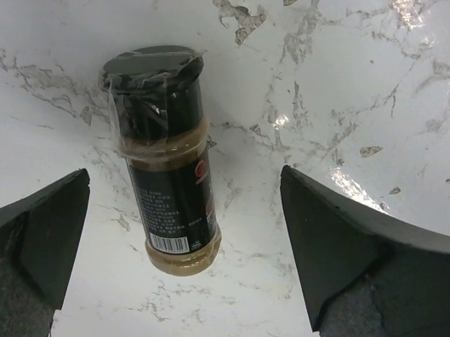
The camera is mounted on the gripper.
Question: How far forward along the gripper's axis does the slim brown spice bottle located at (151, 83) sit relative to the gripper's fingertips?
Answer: 0.4 in.

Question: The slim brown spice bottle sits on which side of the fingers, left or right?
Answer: Left.

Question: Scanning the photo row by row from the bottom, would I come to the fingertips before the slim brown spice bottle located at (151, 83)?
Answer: Yes.

